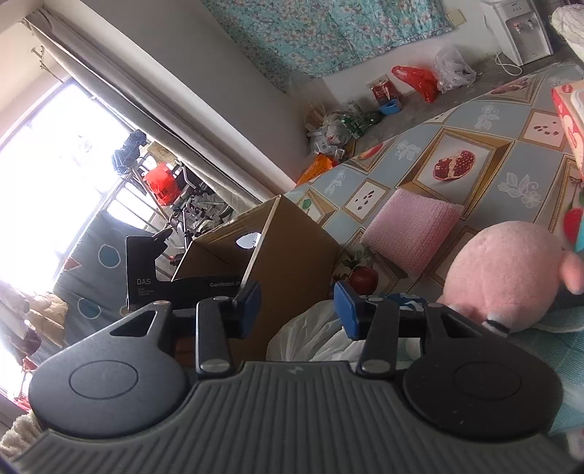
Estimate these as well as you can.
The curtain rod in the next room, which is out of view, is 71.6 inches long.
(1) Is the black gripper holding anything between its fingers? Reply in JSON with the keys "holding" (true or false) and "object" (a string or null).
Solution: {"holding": false, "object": null}
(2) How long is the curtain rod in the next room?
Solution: 71.6 inches
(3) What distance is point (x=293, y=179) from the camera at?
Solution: Roughly 1.74 m
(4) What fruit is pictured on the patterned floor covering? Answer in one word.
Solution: Pomegranate
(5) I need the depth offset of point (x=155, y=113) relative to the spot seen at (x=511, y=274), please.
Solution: Roughly 1.30 m
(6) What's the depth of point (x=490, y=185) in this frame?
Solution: Roughly 0.29 m
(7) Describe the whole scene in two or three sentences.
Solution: A black gripper reaches over a room that appears tilted, with a bright window on the left and a pale wall behind. An open cardboard box stands on a patterned floor covering, near a pink rectangular item and a rounded pink object. Bags and other clutter lie along the wall in the background.
